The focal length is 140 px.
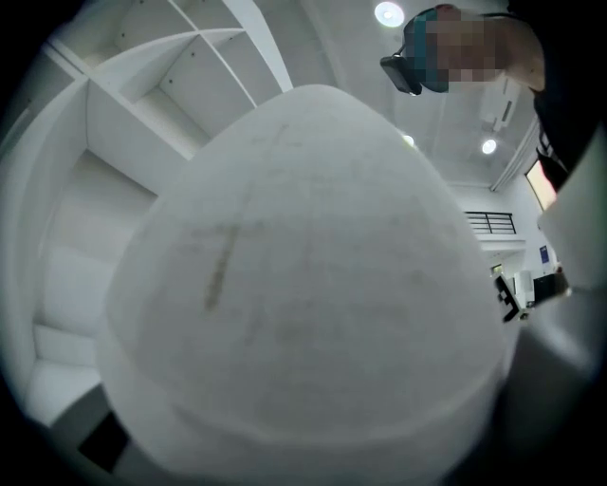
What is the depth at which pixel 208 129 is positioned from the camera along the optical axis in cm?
41.8

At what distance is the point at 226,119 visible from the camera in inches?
15.25
